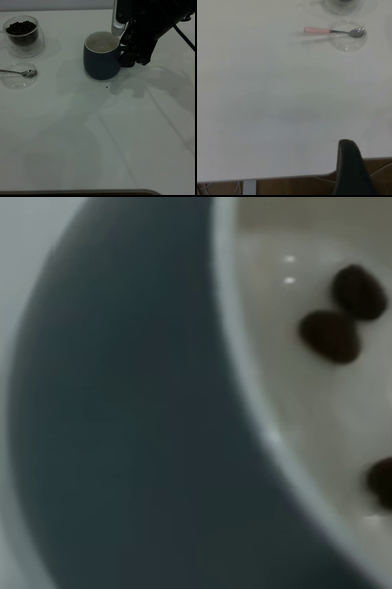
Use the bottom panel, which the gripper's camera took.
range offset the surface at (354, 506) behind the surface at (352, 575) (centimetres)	9.4
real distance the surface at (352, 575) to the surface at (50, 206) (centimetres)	10.8
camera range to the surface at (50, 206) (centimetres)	19.0
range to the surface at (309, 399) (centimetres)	19.8
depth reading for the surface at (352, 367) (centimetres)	20.3
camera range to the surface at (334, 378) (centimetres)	20.1
